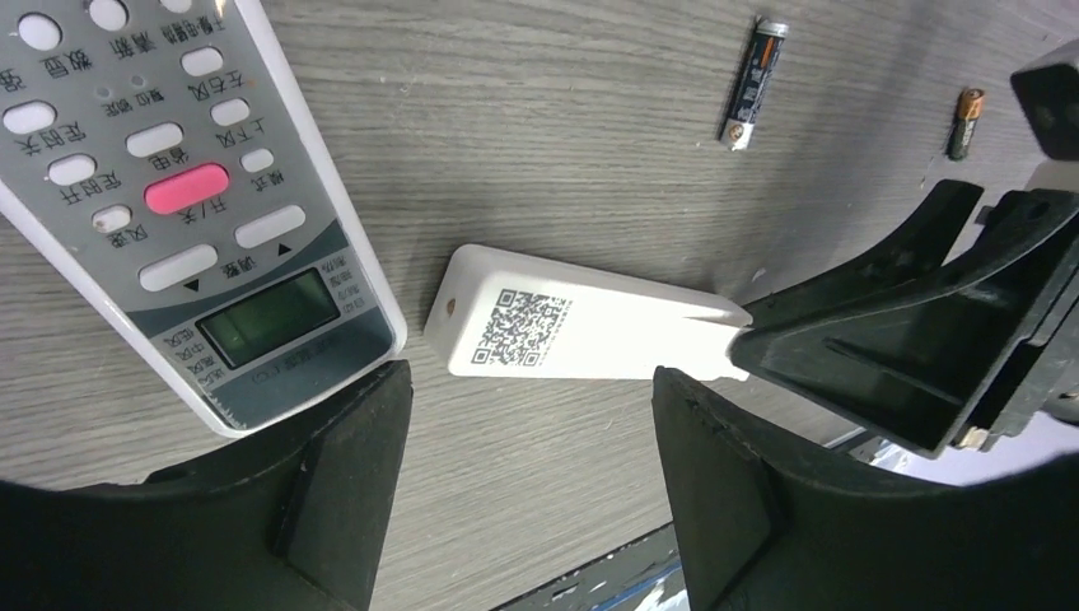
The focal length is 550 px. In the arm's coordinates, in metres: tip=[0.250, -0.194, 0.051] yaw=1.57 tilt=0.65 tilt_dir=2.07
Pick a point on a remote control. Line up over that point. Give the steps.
Remote control: at (173, 196)
Where the gripper would land: (493, 340)
Offset right in the image ≈ -0.065 m
Offset up in the image ≈ 0.058 m
Image right, in the arm's axes = (cos(yaw), sin(yaw)) = (cos(1.57), sin(1.57)) = (0.001, 1.000)
Image up, in the arm's axes = (-sin(yaw), cos(yaw)) = (-1.000, 0.001)
Move = offset right · image right + offset up · image up = -0.065 · (0.001, 1.000) + 0.058 · (-1.000, 0.001) = (-0.058, -0.065) m
New position = tip + move = (0.250, -0.194) + (-0.058, -0.065) = (0.192, -0.259) m
Distance to move = √((-0.058)² + (-0.065)²) = 0.087 m
Lined up to begin with (within 0.02 m)? 0.087 ≥ 0.02, so no
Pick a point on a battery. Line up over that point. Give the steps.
Battery: at (972, 98)
Where the gripper would land: (493, 340)
Offset right in the image ≈ 0.302 m
Offset up in the image ≈ 0.033 m
Image right, in the arm's axes = (cos(yaw), sin(yaw)) = (cos(1.57), sin(1.57)) = (0.001, 1.000)
Image up, in the arm's axes = (-sin(yaw), cos(yaw)) = (-1.000, 0.001)
Move = offset right · image right + offset up · image up = 0.302 · (0.001, 1.000) + 0.033 · (-1.000, 0.001) = (-0.033, 0.302) m
New position = tip + move = (0.250, -0.194) + (-0.033, 0.302) = (0.217, 0.108) m
Distance to move = √((-0.033)² + 0.302²) = 0.304 m
Lined up to begin with (within 0.02 m)? 0.304 ≥ 0.02, so no
